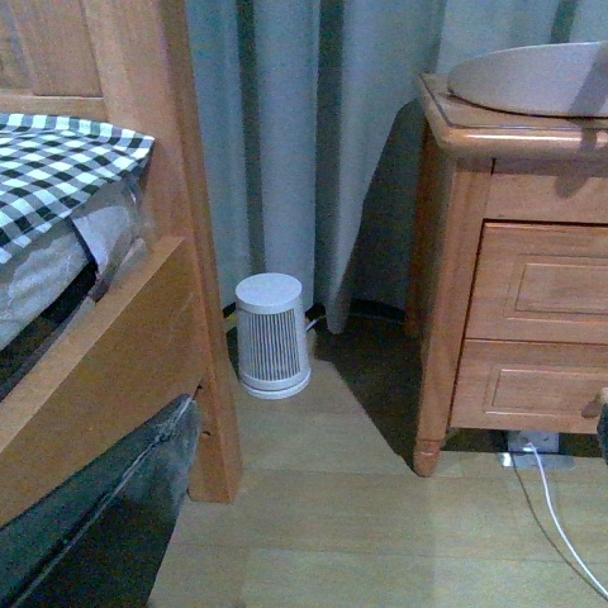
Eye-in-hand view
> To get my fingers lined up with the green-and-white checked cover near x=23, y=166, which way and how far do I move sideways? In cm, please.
Left 23.2cm.
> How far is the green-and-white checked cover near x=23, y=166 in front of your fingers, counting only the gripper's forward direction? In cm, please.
About 26.6cm.
